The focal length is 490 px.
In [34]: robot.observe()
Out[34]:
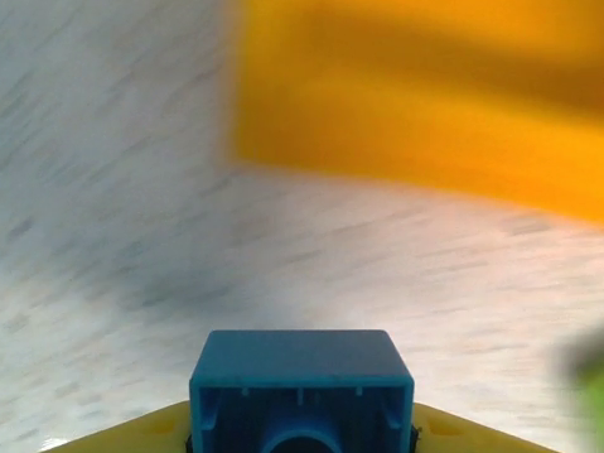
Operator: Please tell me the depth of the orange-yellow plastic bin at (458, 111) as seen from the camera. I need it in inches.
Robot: 4.2
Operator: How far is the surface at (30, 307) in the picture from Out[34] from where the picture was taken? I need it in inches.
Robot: 5.3
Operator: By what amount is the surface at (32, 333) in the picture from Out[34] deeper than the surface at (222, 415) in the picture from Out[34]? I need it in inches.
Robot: 2.2
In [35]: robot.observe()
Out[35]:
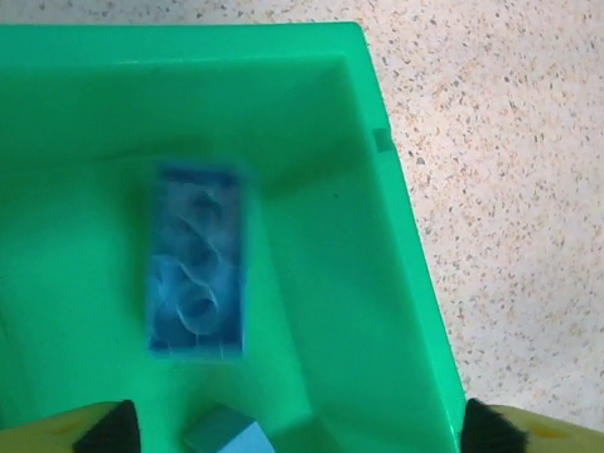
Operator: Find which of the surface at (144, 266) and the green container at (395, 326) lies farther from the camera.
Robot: surface at (144, 266)
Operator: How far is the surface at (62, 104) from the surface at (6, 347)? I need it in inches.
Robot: 3.3
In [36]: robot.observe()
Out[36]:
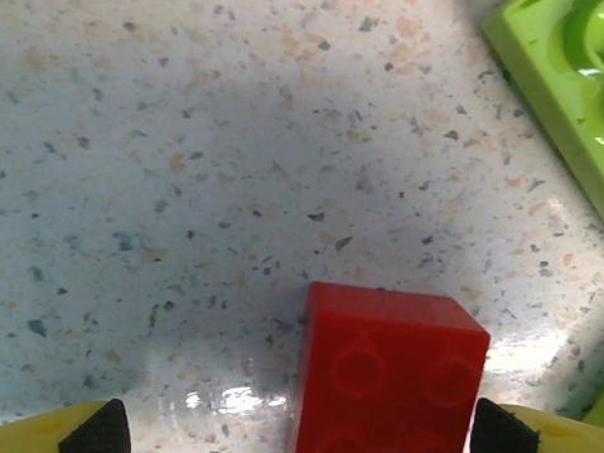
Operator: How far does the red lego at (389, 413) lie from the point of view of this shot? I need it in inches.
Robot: 3.5
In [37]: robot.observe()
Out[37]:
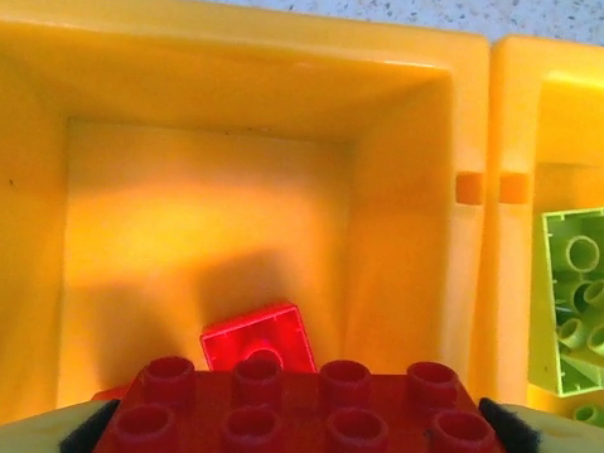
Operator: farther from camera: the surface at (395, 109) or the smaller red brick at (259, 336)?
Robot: smaller red brick at (259, 336)
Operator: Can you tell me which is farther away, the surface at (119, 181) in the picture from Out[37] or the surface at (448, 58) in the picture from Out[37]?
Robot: surface at (119, 181) in the picture from Out[37]
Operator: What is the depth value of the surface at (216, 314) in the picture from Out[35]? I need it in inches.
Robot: 6.4
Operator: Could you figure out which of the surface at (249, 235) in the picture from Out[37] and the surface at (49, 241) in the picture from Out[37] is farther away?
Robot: surface at (249, 235) in the picture from Out[37]
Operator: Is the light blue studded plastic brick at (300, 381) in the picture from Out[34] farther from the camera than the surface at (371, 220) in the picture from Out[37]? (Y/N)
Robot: N
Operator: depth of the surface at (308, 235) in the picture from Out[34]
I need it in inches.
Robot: 5.7
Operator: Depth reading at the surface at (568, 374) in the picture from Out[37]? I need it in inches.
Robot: 6.7
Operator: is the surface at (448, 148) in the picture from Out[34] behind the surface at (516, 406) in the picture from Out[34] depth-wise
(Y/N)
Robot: N
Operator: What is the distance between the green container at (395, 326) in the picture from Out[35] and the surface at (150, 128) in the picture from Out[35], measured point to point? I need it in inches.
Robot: 3.7
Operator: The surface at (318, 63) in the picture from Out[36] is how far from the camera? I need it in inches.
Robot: 3.7
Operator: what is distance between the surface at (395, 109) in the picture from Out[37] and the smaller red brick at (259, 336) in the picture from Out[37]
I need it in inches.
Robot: 3.2
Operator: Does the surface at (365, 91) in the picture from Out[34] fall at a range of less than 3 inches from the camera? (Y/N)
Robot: N
